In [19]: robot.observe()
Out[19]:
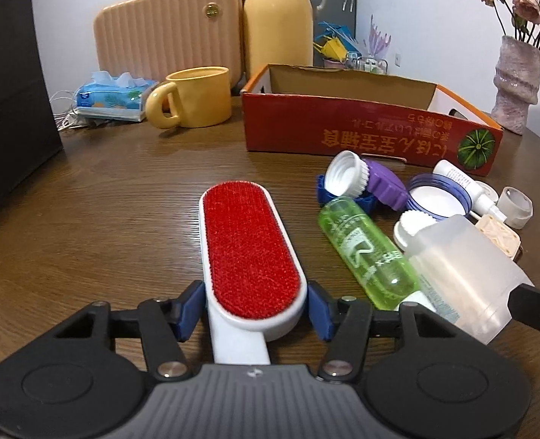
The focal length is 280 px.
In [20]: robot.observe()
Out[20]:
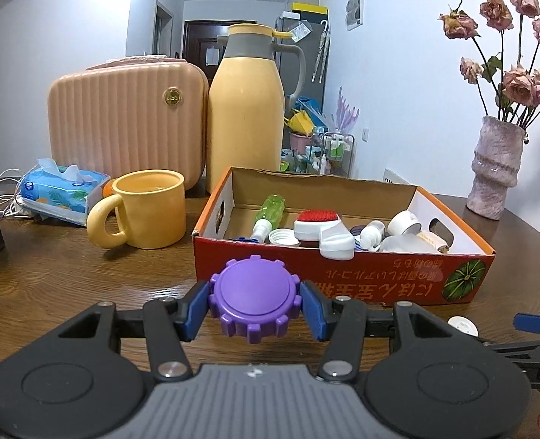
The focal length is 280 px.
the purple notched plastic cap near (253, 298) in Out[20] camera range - 5.3 in
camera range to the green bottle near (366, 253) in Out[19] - 6.4 in
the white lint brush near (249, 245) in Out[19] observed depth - 6.2 in
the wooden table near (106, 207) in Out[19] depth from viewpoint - 9.5 in
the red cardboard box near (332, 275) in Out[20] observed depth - 9.6 in
